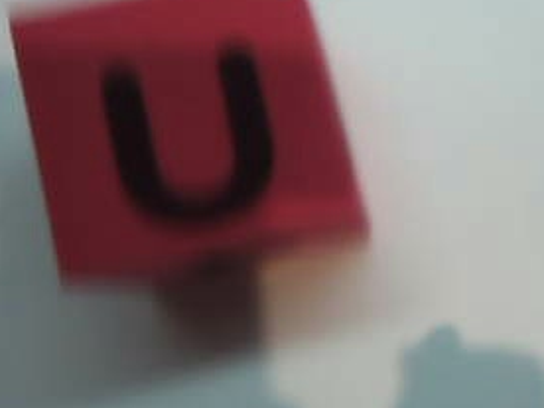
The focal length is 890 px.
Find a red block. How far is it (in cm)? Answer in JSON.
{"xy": [182, 105], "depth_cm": 15.0}
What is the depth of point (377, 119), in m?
0.200
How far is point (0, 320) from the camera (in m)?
0.195
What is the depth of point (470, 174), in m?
0.197
